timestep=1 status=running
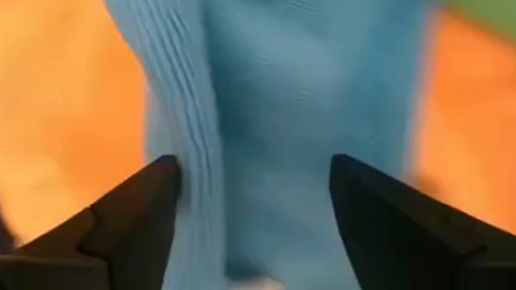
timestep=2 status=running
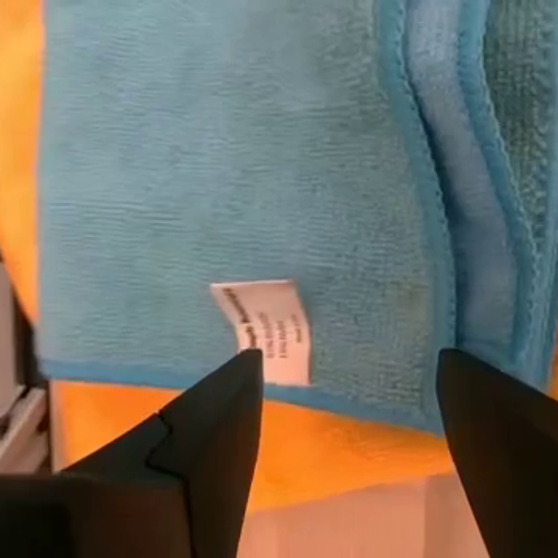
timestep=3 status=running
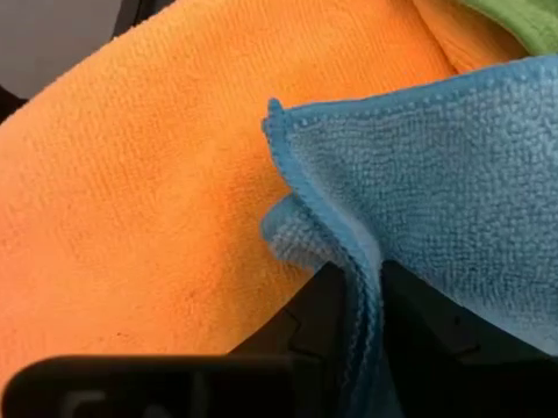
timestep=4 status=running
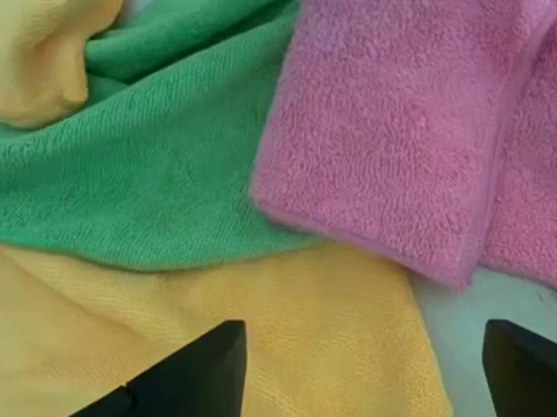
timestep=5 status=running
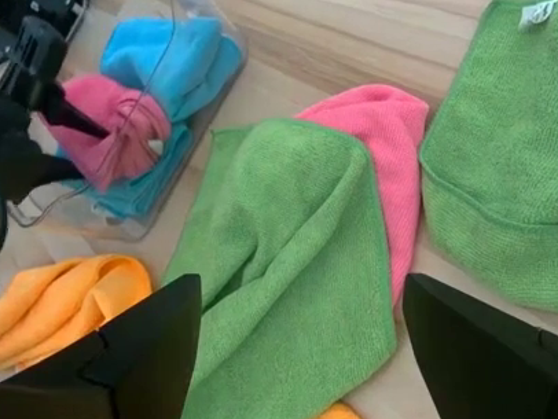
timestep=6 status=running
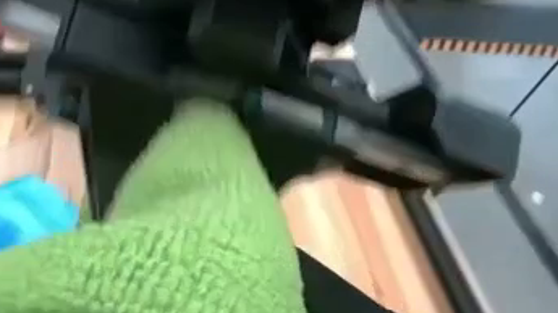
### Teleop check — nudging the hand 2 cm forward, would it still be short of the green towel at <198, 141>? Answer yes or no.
no

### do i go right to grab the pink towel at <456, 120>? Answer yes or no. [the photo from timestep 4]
yes

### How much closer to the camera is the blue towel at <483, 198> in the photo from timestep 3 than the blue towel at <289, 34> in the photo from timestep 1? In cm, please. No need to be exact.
5 cm

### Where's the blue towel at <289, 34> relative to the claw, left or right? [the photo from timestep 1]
right

